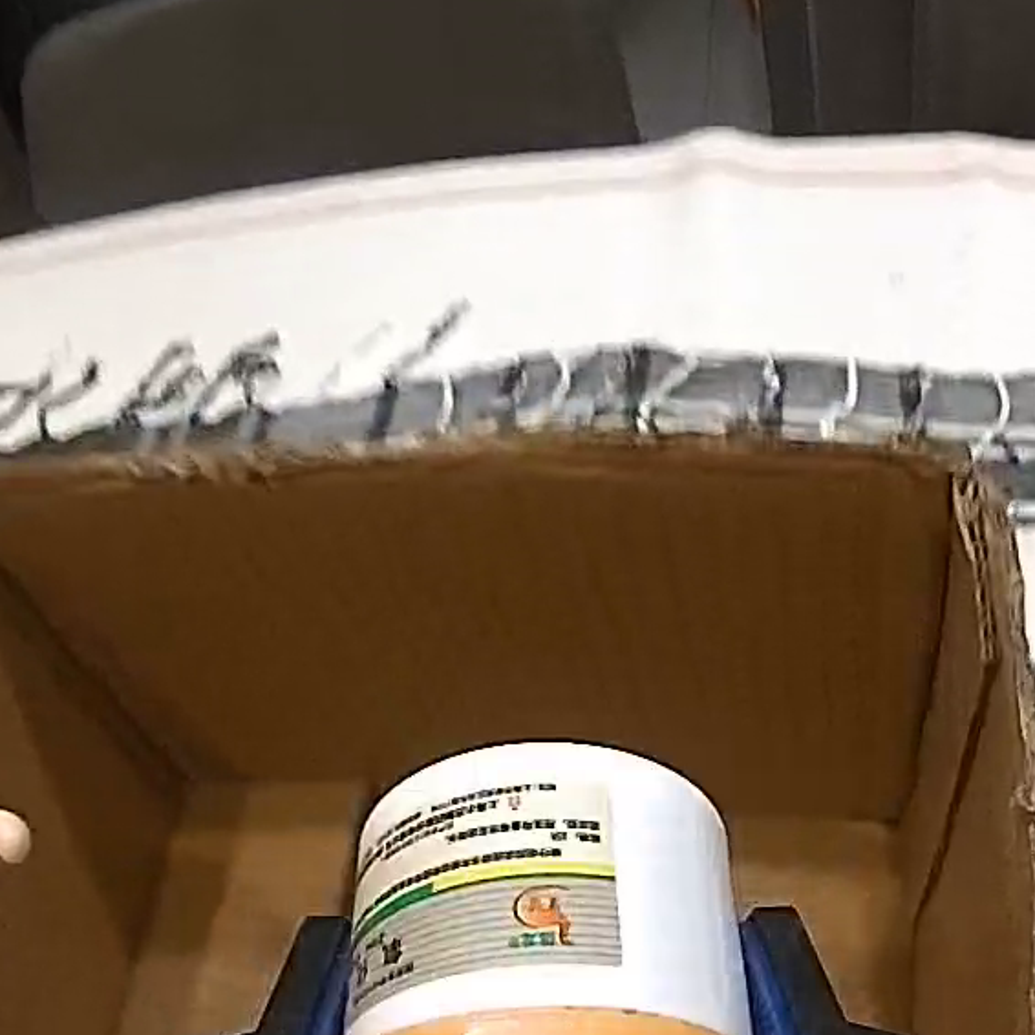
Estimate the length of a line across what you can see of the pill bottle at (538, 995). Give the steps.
Physical size ≈ 3.5 cm
Opposite edges: (348, 995), (745, 995)
Size in pixels = 745 - 348 = 397 px
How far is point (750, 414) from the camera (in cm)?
40.3
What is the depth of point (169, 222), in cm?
58.4
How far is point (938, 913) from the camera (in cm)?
23.2
